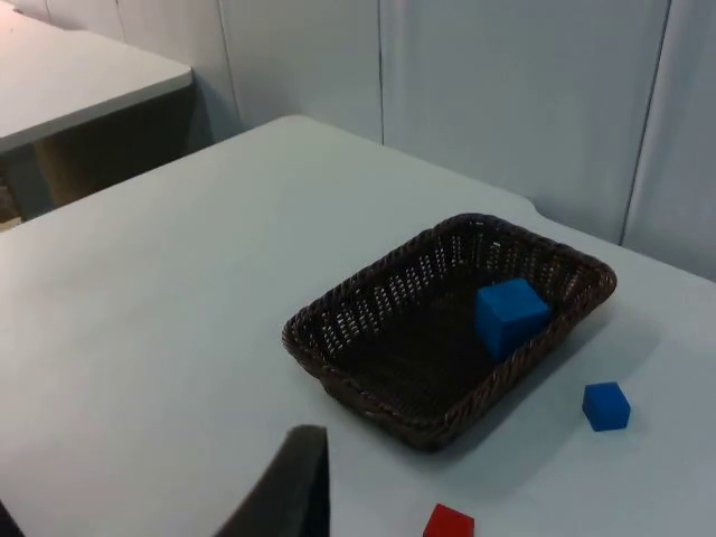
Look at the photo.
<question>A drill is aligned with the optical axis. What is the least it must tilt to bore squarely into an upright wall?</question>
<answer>35 deg.</answer>
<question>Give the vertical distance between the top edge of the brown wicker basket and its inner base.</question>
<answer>5.8 centimetres.</answer>
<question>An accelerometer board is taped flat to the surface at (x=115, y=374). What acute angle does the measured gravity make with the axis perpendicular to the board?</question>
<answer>0 deg.</answer>
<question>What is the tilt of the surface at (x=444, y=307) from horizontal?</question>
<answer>1 deg.</answer>
